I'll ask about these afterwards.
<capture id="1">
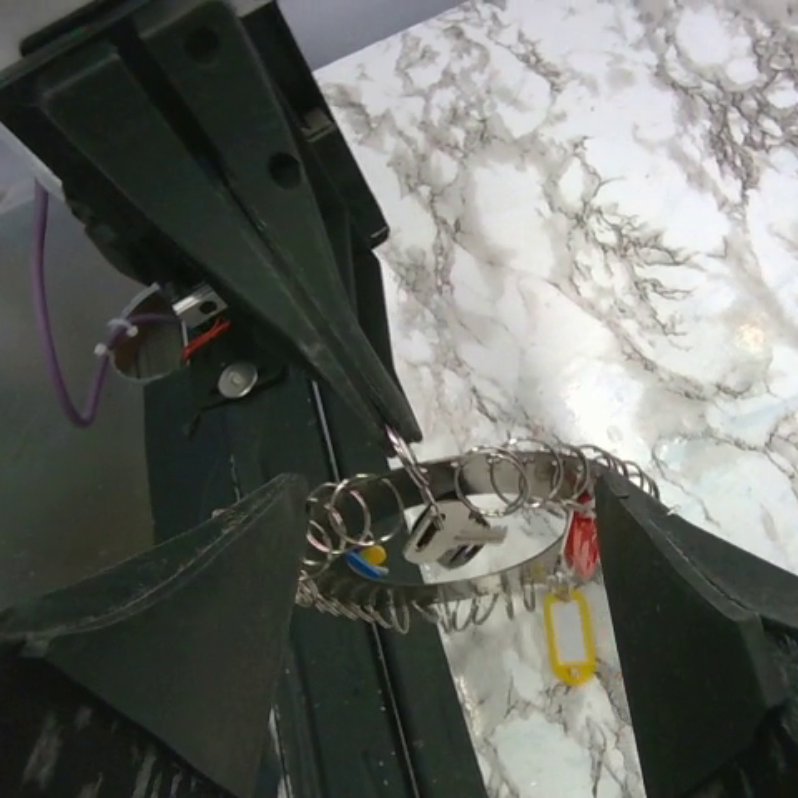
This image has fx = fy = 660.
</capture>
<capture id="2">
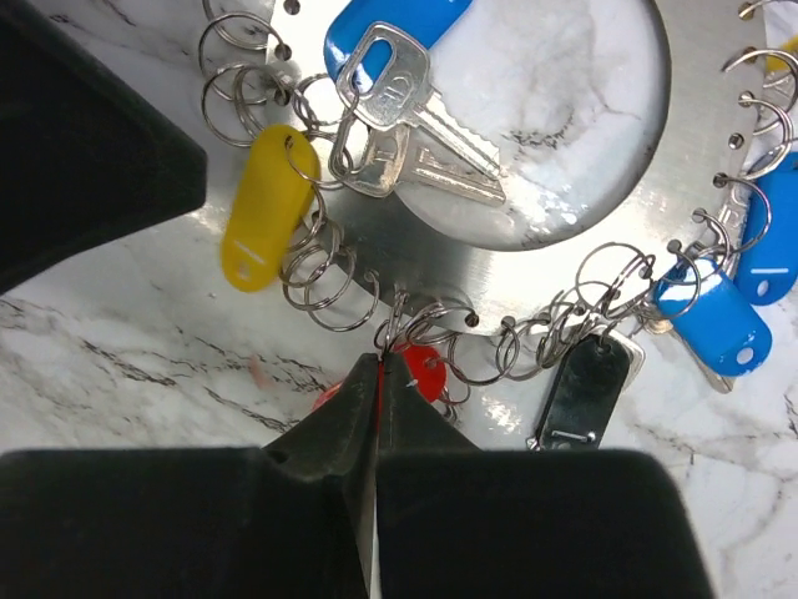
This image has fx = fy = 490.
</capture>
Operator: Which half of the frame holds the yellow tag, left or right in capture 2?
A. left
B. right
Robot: A. left
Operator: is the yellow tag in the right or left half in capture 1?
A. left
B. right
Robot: B. right
